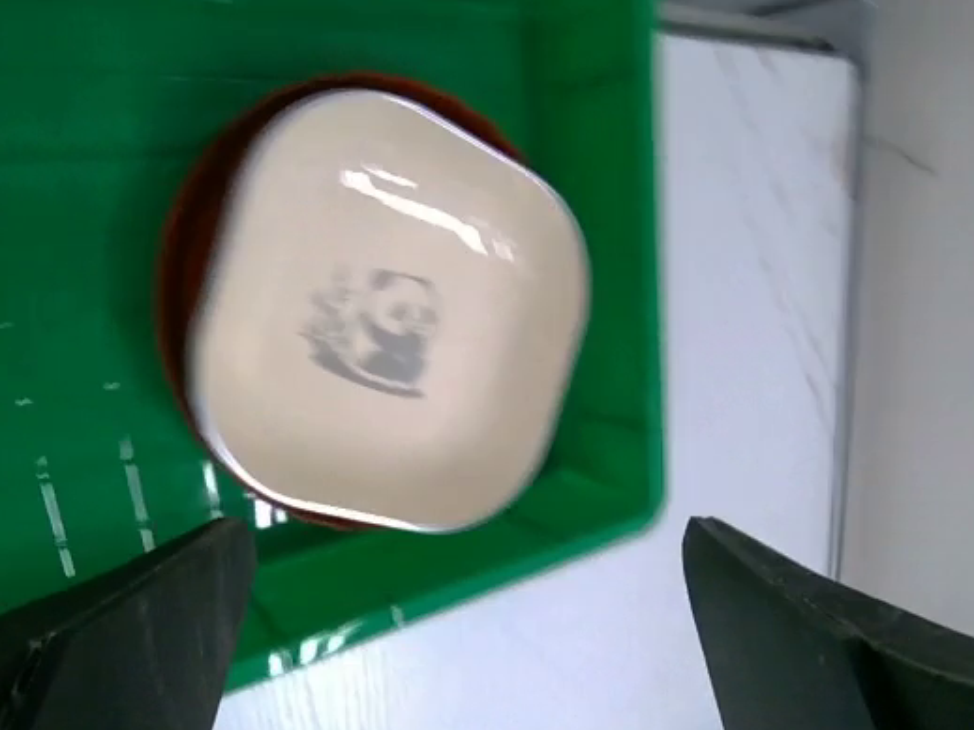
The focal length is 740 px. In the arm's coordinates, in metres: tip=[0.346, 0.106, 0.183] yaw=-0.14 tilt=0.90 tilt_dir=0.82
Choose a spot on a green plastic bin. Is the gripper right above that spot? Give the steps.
Green plastic bin: at (57, 113)
Where the gripper would land: (264, 444)
Offset right in the image ≈ -0.047 m
Offset up in the image ≈ 0.107 m
Image right, in the arm's axes = (cos(yaw), sin(yaw)) = (cos(-0.14), sin(-0.14)) = (0.990, -0.140)
Image up, in the arm's axes = (-sin(yaw), cos(yaw)) = (0.140, 0.990)
Move = offset right × image right + offset up × image up = -0.047 × (0.990, -0.140) + 0.107 × (0.140, 0.990) = (-0.032, 0.113) m
Goal = tip + move = (0.346, 0.106) + (-0.032, 0.113) = (0.314, 0.219) m
Distance to move = √((-0.032)² + 0.113²) = 0.117 m
Lined up (within 0.02 m)? 0.117 ≥ 0.02, so no
